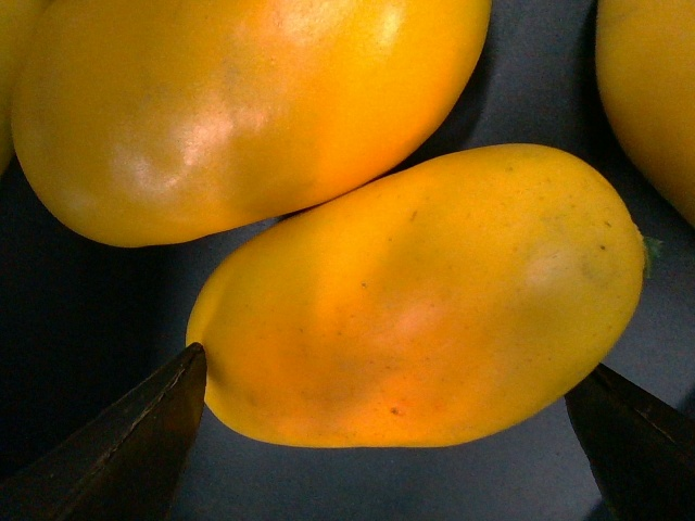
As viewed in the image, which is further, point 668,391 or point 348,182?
point 668,391

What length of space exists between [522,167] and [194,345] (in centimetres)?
7.4

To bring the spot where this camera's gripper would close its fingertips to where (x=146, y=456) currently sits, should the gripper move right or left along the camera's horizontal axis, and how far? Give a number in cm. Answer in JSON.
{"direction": "left", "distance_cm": 4.3}

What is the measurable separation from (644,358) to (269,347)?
0.10 m

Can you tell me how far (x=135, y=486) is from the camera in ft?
0.24

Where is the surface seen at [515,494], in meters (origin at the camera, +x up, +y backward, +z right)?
(-0.074, -0.139, 0.054)

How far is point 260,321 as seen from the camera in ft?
0.29

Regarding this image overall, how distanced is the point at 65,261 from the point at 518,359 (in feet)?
0.48

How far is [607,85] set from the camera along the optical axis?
0.259ft

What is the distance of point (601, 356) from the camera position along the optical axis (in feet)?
0.26

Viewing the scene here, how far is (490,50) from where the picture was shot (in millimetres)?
104

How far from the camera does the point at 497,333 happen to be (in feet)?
0.23

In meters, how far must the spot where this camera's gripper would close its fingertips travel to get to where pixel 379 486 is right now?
0.07

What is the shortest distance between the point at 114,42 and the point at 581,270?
0.09 meters

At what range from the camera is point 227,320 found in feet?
0.31

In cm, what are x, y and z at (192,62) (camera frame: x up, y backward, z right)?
(3.4, -7.2, -2.6)

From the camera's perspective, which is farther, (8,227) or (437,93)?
(8,227)

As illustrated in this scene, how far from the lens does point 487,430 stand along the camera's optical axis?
81mm

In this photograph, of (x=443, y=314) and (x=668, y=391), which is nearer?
(x=443, y=314)

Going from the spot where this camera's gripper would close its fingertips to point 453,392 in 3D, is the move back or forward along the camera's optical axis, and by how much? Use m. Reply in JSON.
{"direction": "back", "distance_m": 0.025}

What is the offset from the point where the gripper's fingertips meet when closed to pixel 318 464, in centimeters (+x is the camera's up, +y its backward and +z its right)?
(-4.8, -5.2, -1.8)

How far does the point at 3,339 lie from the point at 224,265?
12.0cm

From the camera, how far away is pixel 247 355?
0.298 feet

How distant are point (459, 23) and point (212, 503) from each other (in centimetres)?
18.1

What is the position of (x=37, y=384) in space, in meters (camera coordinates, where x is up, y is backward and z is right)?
(-0.046, -0.166, -0.121)
